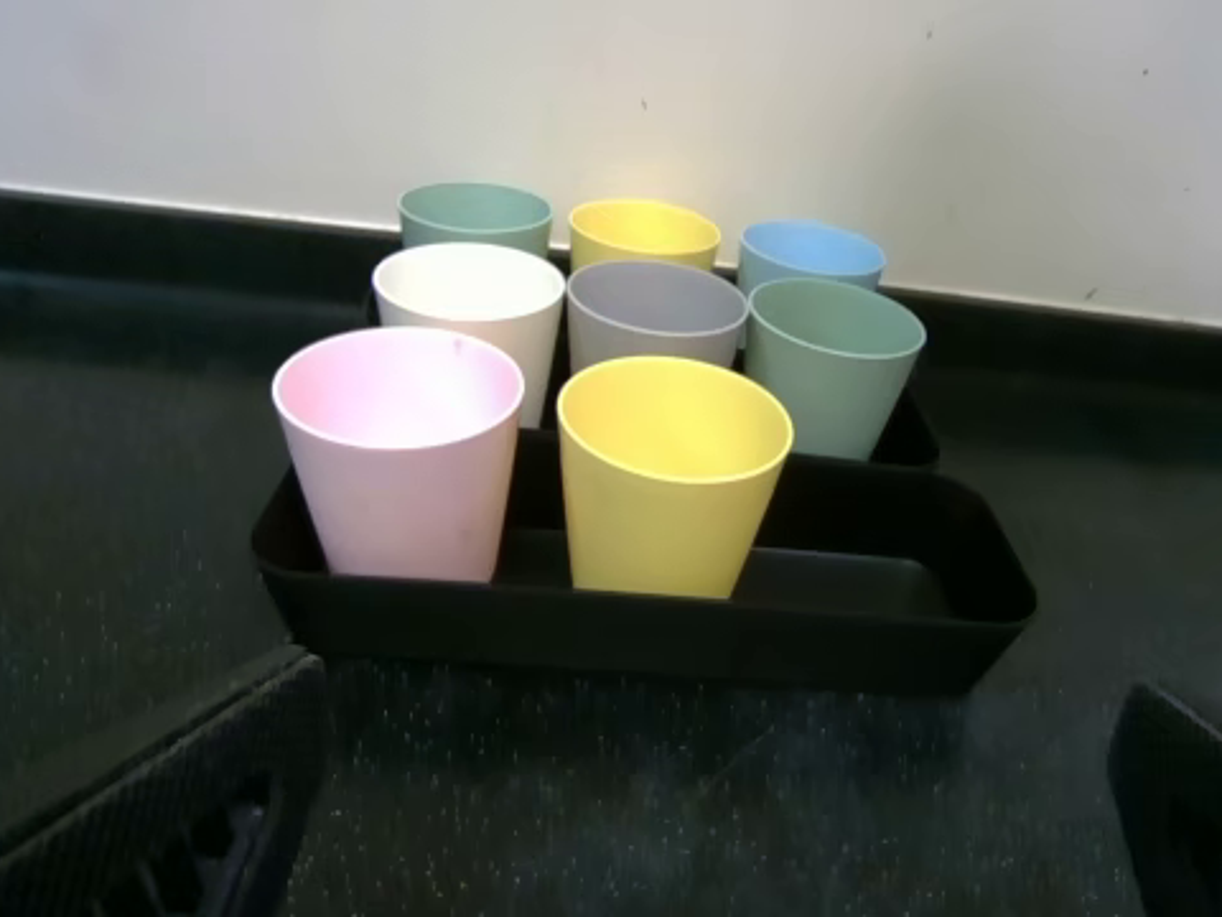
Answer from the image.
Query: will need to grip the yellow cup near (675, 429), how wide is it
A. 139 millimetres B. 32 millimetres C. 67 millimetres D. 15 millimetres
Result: C
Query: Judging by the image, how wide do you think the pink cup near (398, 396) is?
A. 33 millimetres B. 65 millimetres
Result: B
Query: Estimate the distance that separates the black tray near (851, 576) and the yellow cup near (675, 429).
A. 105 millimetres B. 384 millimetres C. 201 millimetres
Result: A
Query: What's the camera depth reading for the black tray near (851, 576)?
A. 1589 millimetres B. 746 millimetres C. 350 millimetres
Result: C
